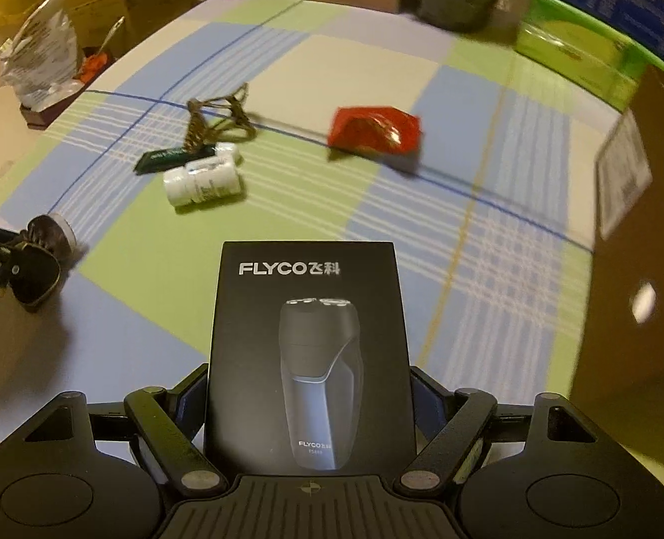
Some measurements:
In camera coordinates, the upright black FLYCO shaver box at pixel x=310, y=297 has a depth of five inches.
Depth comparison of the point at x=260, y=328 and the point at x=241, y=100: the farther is the point at x=241, y=100.
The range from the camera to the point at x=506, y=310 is eight inches.
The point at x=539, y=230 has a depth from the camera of nine inches.
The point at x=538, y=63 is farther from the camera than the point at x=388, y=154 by four inches.
